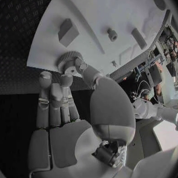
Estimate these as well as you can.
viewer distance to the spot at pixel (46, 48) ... 0.072 m
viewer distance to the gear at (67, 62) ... 0.108 m
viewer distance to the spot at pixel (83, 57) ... 0.139 m
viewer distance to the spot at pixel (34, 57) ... 0.070 m
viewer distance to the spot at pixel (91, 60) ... 0.162 m
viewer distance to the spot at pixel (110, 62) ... 0.222 m
